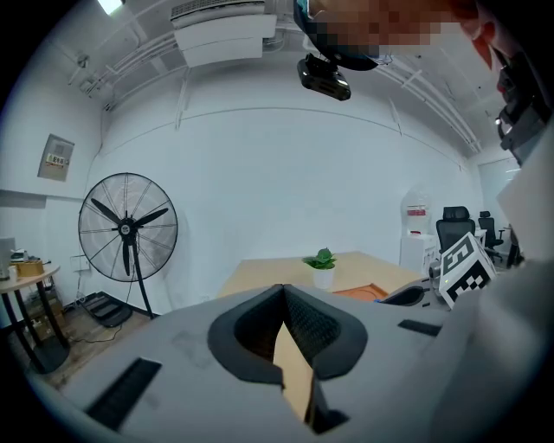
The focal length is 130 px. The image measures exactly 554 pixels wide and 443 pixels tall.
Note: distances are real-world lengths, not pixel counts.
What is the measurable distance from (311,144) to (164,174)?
4.361ft

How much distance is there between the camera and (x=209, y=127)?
947 millimetres

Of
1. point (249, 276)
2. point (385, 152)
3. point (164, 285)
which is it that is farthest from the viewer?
point (385, 152)

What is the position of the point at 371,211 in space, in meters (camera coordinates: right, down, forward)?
(0.843, -0.093, 1.056)

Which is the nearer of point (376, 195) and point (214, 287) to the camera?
point (214, 287)

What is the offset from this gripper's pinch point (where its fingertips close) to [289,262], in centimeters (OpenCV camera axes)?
(6.0, 23.2, 77.4)

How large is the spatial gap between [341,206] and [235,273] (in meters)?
0.939

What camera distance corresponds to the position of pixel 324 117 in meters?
1.023

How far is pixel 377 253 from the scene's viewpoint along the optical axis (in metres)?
1.066

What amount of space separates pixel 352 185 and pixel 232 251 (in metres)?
1.149

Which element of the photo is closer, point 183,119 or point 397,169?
point 183,119

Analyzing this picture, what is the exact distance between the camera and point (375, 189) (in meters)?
1.058

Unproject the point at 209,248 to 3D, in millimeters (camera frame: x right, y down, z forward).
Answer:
(-564, 216, 958)

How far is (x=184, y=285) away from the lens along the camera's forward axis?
3.083ft

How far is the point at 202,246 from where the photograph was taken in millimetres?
954

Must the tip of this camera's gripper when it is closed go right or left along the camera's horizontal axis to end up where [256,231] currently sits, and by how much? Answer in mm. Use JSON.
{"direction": "left", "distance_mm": 184}

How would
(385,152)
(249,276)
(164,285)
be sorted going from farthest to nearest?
(385,152)
(164,285)
(249,276)

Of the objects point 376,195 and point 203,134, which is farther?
point 376,195

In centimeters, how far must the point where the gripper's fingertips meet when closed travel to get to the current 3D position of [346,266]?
77.6

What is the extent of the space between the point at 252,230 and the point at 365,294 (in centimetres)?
82.3

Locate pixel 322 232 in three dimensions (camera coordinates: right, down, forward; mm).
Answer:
(343, 86, 1022)

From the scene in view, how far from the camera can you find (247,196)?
0.977 m

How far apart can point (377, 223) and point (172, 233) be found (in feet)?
5.725

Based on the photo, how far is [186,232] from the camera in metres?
0.942

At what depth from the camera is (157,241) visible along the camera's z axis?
2.499 feet

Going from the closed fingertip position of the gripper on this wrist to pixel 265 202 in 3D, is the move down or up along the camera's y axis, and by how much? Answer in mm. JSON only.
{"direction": "up", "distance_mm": 197}

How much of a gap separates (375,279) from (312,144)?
107.8 cm
